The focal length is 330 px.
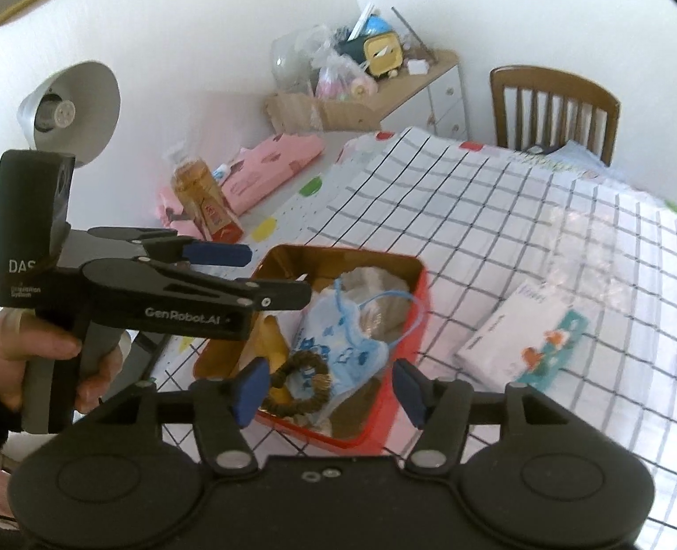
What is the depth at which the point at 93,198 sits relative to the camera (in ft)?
1.860

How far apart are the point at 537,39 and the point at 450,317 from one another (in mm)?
1030

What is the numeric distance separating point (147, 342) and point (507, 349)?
1.442ft

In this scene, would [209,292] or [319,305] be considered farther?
[319,305]

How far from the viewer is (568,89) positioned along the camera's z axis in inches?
27.25

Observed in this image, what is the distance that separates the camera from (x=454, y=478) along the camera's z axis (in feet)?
0.163

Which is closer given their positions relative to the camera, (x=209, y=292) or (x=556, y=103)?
(x=209, y=292)

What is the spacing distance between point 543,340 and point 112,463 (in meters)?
0.307

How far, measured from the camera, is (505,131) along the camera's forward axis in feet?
3.230

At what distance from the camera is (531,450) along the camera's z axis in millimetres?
52

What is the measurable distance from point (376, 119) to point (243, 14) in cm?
50.4

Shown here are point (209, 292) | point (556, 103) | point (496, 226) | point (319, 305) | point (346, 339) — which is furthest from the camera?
point (556, 103)

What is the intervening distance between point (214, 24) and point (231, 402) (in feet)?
3.003

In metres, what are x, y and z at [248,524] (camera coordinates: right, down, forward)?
(-0.014, 0.038, 0.039)

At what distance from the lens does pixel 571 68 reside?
0.699 meters

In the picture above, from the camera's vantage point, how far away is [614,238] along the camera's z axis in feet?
1.033

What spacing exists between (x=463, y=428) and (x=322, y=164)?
2.013 ft

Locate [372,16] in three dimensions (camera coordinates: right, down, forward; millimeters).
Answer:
(124, -927, 907)

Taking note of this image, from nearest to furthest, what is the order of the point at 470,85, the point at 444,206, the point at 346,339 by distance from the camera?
the point at 346,339 < the point at 444,206 < the point at 470,85

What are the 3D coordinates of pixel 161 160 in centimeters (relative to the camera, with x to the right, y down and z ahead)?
(-41.7, -27.5, 67.1)

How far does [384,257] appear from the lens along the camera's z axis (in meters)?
0.326

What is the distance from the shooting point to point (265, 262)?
1.219ft
